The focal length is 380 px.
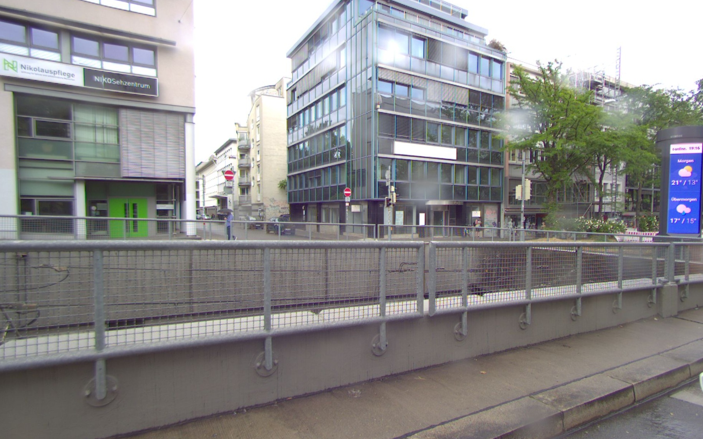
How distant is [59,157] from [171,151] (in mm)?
4908

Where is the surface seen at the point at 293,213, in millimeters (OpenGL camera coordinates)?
(-6677, 628, -43250)

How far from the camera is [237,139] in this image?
193ft

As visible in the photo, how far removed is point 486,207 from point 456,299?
2172cm

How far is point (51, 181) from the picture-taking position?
18152mm

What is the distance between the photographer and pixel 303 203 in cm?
3941

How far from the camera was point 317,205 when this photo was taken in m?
36.3

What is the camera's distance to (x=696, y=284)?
6.70 m

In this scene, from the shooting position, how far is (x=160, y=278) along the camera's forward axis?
9536 millimetres

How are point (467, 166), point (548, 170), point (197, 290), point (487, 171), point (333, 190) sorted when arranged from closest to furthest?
point (197, 290), point (333, 190), point (548, 170), point (487, 171), point (467, 166)

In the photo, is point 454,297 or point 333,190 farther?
point 333,190

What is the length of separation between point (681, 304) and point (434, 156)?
24621 millimetres

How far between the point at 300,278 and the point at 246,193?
4967 cm

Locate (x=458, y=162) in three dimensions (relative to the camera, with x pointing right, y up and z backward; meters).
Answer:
(9.23, 4.70, -32.63)

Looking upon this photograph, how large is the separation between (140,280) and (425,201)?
2404cm

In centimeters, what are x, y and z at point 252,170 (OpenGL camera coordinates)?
(-1505, 714, -5726)

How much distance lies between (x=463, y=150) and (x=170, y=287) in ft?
90.7

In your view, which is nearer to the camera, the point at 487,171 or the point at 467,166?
the point at 487,171

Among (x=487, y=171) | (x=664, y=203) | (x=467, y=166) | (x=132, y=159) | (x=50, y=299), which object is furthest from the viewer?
(x=467, y=166)

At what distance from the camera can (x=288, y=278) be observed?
442 inches

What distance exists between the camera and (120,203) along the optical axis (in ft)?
68.0

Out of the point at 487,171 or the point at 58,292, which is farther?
the point at 487,171

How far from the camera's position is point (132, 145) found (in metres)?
19.7
